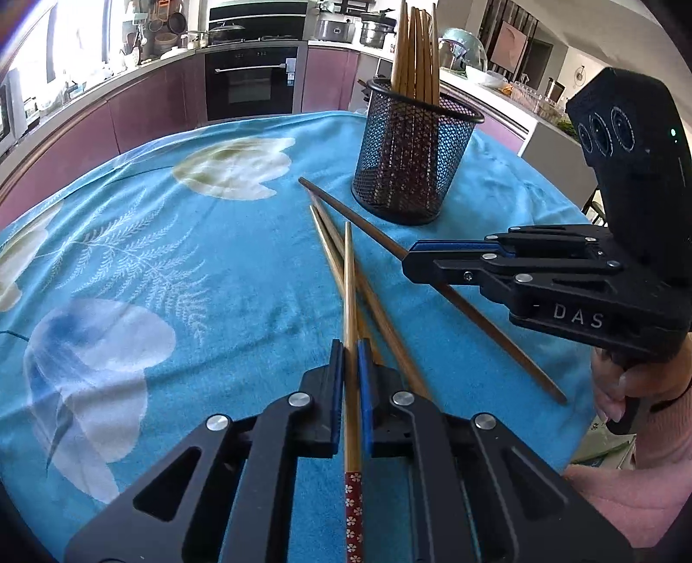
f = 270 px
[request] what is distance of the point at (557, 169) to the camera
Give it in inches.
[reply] Somewhere near 23.0 inches.
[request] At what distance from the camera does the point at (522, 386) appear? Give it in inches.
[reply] 5.1 inches from the camera.
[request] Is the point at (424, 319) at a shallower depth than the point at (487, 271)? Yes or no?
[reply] No
